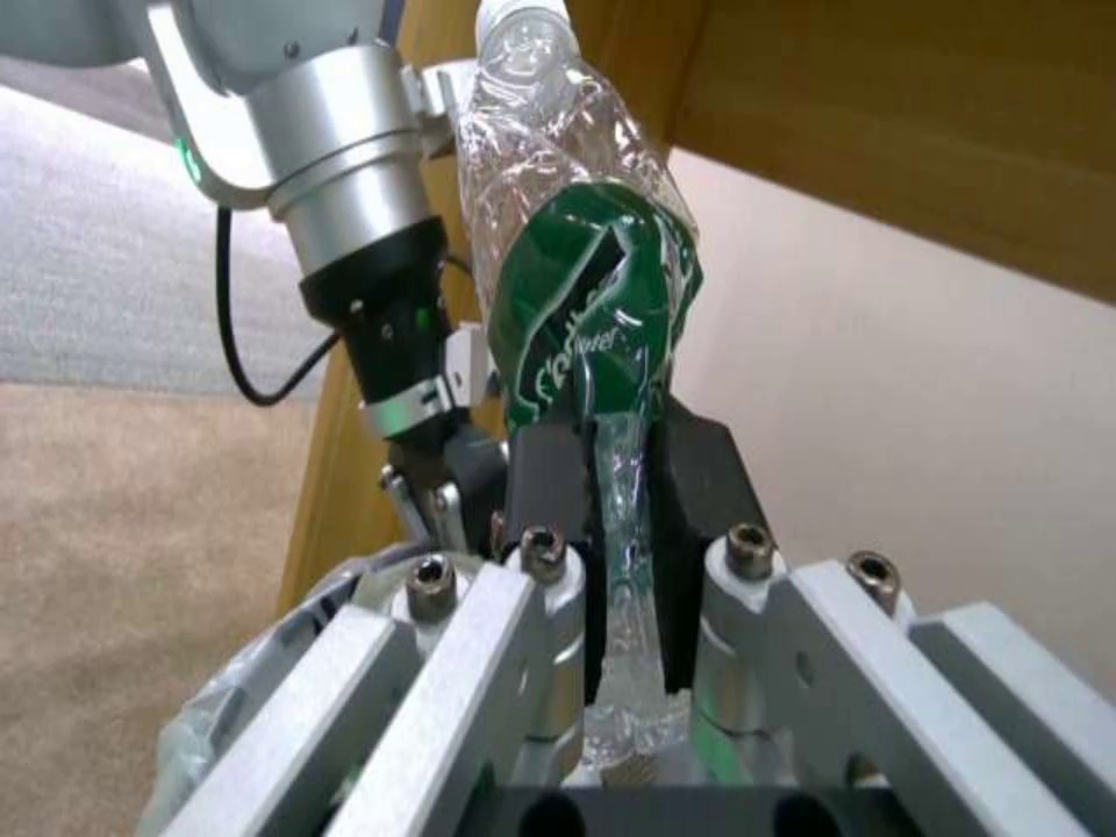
- For a two-finger grasp, how wide is the green label at (602, 274)? Give it in inches.
= 1.5
- How far away from the viewer does the green label at (602, 274) sit? Give it in inches.
= 4.4
